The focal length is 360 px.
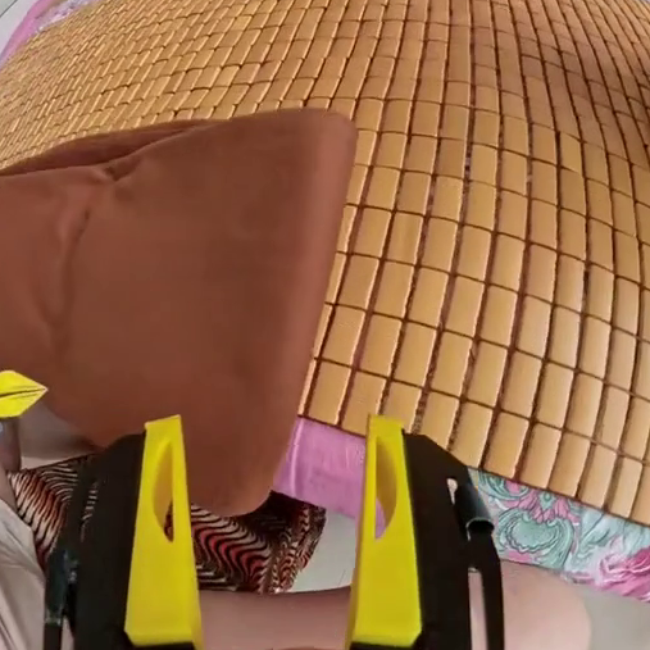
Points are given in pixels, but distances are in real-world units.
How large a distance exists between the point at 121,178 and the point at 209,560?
38.6 cm

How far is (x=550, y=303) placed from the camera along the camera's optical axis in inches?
8.43

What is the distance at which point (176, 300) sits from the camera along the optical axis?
26.3 cm

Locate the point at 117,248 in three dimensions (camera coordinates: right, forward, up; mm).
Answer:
(-181, 292, 77)

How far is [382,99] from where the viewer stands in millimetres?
284

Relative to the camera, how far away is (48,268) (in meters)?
0.31

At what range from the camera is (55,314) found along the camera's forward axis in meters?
0.30

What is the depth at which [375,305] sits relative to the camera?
0.762 ft

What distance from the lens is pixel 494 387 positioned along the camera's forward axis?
8.09 inches

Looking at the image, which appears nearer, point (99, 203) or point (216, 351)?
point (216, 351)

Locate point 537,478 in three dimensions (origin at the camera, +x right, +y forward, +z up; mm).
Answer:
(132, 185, -84)

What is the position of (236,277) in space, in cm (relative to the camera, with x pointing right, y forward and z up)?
(-6.2, 25.5, 3.5)

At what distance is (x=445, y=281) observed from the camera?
22.8cm

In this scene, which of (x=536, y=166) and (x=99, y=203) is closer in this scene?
(x=536, y=166)

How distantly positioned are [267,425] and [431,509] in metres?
0.16

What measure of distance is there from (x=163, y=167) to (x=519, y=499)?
382 mm

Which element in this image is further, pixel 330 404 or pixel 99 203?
pixel 99 203

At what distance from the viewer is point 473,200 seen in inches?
9.45

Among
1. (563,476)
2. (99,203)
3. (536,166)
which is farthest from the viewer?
(99,203)

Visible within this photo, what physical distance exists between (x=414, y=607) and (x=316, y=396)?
0.561ft

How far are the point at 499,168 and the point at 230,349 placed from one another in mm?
235

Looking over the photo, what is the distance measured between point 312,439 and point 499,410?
0.388 ft

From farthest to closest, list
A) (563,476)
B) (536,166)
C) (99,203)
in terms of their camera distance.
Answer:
(99,203) > (536,166) > (563,476)
